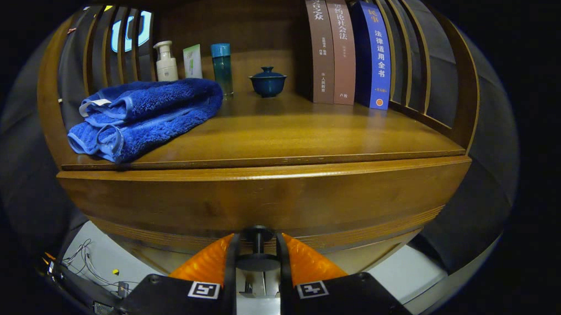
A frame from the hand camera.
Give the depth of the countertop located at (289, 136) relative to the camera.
14.9cm
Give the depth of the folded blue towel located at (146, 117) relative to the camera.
13.3cm
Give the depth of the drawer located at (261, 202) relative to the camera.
11.5cm
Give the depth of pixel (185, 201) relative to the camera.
10.9cm
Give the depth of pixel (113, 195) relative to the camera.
10.1cm
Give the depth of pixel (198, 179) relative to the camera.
10.3cm
